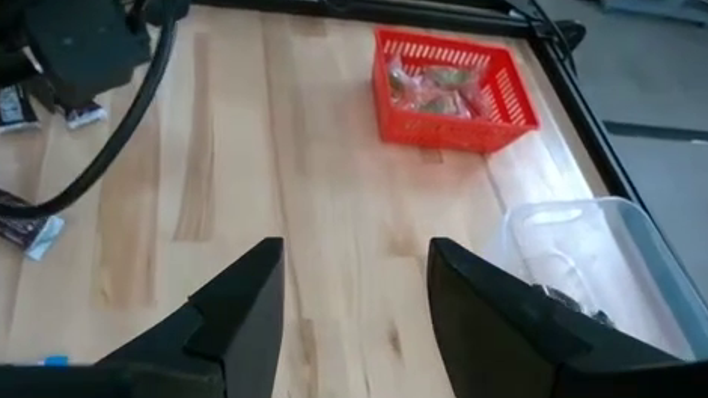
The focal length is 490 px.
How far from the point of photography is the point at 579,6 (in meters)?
2.507

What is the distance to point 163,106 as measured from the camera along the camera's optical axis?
1.383 feet

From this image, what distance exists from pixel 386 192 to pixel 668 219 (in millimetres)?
1769

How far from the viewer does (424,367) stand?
368 mm

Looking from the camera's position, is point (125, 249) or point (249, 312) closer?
point (249, 312)

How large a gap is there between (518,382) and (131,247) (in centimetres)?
33.3

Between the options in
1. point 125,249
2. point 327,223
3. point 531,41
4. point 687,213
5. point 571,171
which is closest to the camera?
point 125,249

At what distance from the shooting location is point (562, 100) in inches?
23.26

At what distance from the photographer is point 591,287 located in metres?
0.453

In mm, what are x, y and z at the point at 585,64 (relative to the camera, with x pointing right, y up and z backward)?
(1031, 605, -2239)

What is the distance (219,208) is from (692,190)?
2108 millimetres

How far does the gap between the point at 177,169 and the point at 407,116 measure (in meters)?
0.203

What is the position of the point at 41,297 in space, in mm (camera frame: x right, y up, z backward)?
(-206, -65, -311)

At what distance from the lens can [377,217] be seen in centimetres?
42.6

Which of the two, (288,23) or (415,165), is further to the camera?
(288,23)

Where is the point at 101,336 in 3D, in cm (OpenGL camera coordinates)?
(-16.4, -9.0, -31.1)

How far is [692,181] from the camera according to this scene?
1987mm

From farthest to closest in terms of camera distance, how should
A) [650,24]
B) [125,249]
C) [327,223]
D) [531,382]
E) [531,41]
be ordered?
[650,24], [531,41], [327,223], [125,249], [531,382]

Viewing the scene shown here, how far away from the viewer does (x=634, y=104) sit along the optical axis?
2168 mm

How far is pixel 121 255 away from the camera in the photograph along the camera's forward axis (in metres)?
0.342

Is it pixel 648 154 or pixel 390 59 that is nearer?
pixel 390 59

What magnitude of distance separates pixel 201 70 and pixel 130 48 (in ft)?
0.656

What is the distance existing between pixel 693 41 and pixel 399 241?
9.670 feet
